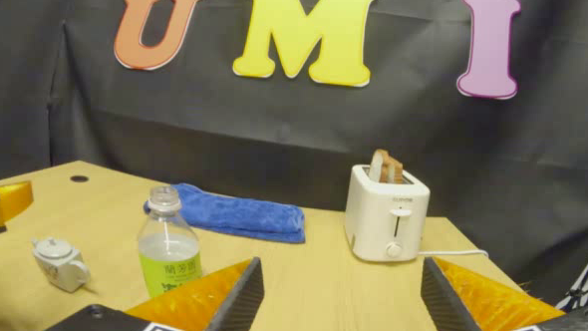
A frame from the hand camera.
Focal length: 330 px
Estimate depth: the bottle near (168, 248).
A. 27.5 centimeters B. 18.2 centimeters C. 41.5 centimeters

A

What's the camera depth reading for pixel (535, 30)?
A. 54.3 centimeters B. 6.9 centimeters C. 27.3 centimeters D. 13.7 centimeters

A

What's the depth to pixel (424, 120)?
A. 147.5 centimeters B. 68.8 centimeters C. 316.5 centimeters

B

If I'm looking through this camera, how far away is pixel (103, 200)?
A. 164.1 centimeters B. 68.2 centimeters C. 254.4 centimeters D. 105.8 centimeters

B

Which one is closer up, pixel (191, 249) or pixel (103, 192)?
A. pixel (103, 192) B. pixel (191, 249)

B

need distance the bottle near (168, 248) to pixel (519, 212)
A. 74.5 centimeters B. 132.2 centimeters C. 41.9 centimeters

A

Find the distance between pixel (519, 212) and the camera.
A. 132.6 centimeters B. 29.8 centimeters C. 62.9 centimeters

C

